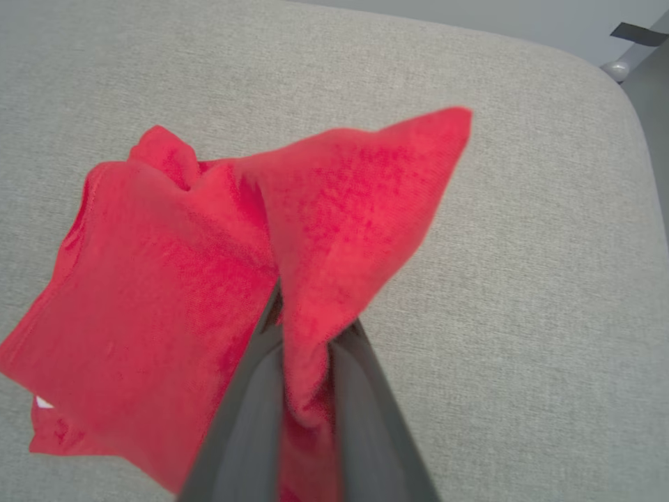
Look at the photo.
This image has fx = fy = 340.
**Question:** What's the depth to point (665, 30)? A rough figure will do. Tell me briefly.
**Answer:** About 45 centimetres.

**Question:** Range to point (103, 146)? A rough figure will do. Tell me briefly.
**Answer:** Depth: 23 centimetres.

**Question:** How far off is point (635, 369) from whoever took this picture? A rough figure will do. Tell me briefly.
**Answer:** Maybe 24 centimetres.

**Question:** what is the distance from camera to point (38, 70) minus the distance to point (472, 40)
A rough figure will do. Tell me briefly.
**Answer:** -8 centimetres, approximately.

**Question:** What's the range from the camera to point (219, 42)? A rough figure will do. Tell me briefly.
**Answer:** Approximately 28 centimetres.

